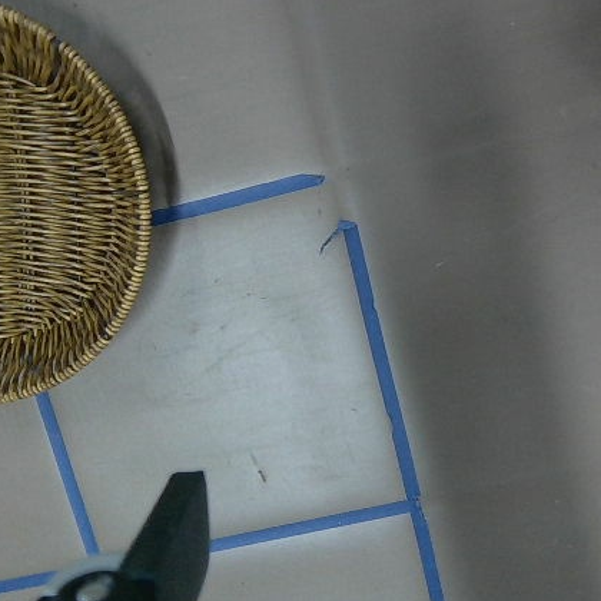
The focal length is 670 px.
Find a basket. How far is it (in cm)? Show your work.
Location: (5, 136)
Opposite edges: (15, 12), (15, 399)
Apparent size = 399 − 12 = 387 px
Real size ≈ 23.3 cm
Depth = focal length × real size ÷ apparent size = 670 × 23.3 ÷ 387 = 40.3 cm
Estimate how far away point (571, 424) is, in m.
0.452
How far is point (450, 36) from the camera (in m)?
0.410
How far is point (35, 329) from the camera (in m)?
0.445
